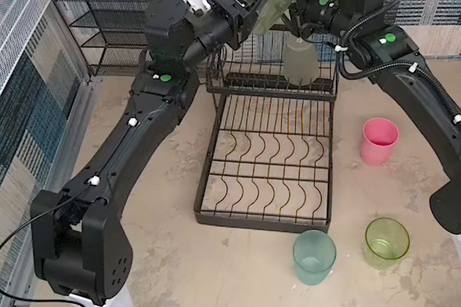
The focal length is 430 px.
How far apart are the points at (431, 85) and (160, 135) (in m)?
0.383
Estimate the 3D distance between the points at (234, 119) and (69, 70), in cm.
50.4
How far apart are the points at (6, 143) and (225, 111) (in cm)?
48.8
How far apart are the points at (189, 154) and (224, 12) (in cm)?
49.2
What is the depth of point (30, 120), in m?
1.000
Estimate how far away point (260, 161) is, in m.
1.019
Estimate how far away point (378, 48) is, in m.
0.625
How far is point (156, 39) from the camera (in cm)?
58.2
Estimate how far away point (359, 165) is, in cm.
102.9
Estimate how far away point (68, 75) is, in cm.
119.2
